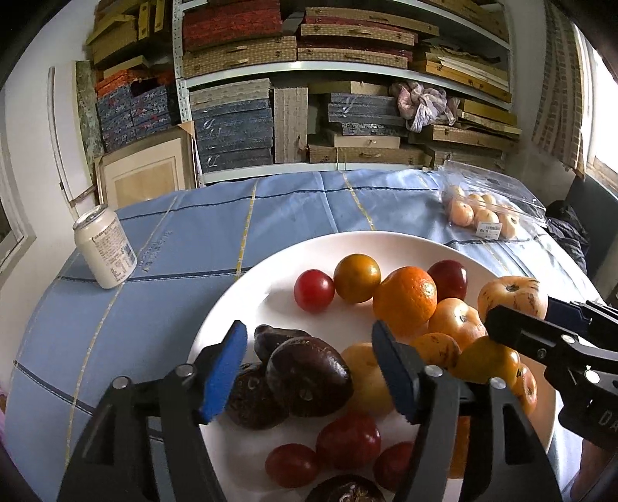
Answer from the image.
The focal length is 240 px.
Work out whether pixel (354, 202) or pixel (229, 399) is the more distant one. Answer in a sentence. It would be pixel (354, 202).
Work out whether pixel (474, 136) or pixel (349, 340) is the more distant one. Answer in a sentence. It would be pixel (474, 136).
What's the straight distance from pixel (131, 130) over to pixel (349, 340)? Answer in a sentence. It's about 1457 millimetres.
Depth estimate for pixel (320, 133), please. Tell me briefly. 1122 millimetres.
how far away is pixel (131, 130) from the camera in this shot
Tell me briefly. 871 millimetres from the camera.
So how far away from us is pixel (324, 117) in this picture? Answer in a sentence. It's about 1044 millimetres away.
